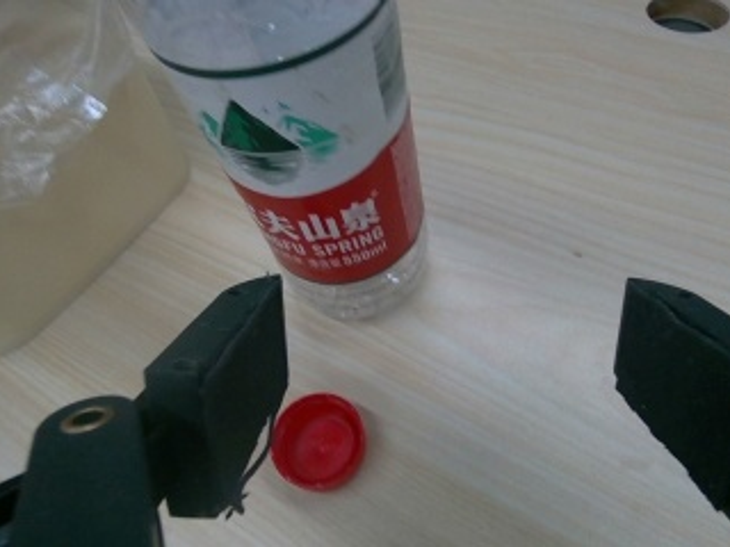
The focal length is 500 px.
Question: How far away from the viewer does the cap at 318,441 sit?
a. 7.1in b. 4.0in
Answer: a.

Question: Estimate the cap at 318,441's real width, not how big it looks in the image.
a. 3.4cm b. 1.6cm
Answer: a.

